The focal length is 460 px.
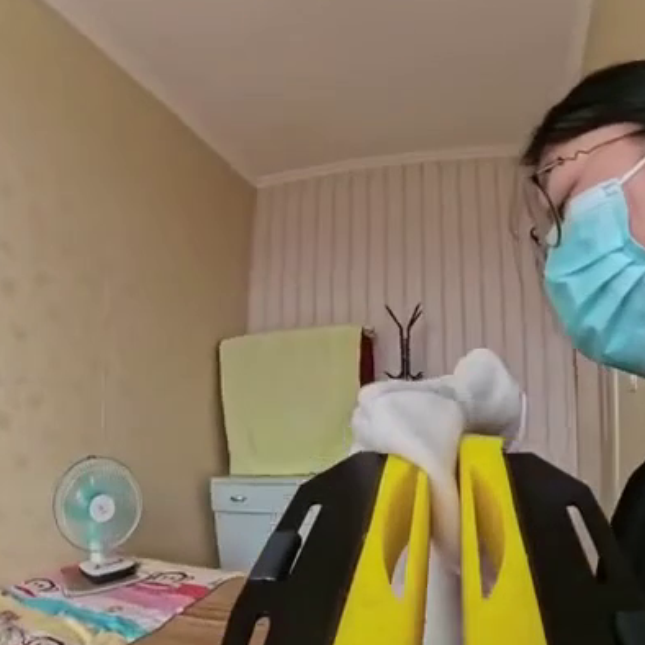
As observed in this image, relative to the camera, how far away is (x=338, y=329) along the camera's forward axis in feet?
11.489

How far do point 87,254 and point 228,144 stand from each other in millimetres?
1696

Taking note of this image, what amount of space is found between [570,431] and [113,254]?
3.476 m

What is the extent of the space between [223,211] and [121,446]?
2.105 m

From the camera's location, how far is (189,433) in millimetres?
3374

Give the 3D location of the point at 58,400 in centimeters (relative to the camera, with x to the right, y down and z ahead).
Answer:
(-146.8, 33.3, 237.4)

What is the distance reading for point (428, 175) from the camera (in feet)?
13.137

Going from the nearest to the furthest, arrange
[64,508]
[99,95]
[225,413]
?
1. [64,508]
2. [99,95]
3. [225,413]

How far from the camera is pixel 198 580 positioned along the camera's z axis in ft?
6.363

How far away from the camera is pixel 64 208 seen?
2507 millimetres

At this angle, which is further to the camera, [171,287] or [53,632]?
[171,287]

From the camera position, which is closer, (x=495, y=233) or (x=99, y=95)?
(x=99, y=95)

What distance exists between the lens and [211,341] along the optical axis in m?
3.765

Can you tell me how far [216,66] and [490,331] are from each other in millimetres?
2789

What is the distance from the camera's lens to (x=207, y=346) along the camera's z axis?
3.702 m

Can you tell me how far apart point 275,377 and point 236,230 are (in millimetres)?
1439

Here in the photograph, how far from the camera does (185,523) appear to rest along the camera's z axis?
3156 millimetres

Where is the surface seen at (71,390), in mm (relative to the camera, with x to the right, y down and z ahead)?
(-1434, 298, 2474)

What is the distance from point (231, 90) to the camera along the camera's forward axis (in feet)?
10.518

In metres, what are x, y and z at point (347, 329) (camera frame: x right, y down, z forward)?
(0.185, 0.051, 3.483)

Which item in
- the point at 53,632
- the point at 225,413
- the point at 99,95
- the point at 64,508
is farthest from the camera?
the point at 225,413

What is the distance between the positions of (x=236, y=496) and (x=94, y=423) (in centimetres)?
117.8

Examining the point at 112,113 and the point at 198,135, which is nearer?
the point at 112,113
